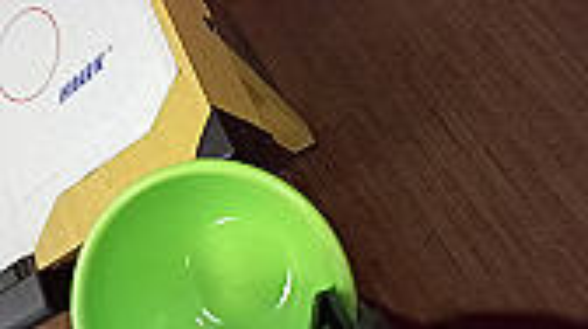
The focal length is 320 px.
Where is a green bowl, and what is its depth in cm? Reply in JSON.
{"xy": [211, 253], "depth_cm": 20.2}
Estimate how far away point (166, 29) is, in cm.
30.6
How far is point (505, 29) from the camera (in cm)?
89.4
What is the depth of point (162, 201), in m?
0.185
